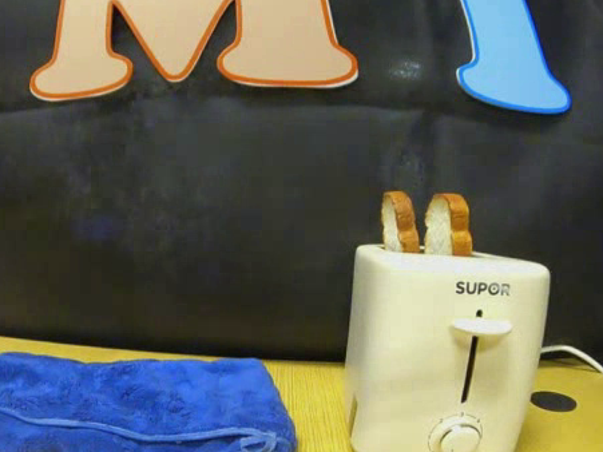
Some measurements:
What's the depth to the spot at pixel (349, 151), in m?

0.473 metres

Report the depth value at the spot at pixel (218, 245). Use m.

0.475 metres

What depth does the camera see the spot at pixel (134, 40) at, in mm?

435 millimetres

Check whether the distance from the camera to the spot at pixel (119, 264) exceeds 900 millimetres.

no

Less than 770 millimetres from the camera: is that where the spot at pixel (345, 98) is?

yes

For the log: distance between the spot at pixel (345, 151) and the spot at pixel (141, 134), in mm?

230 millimetres

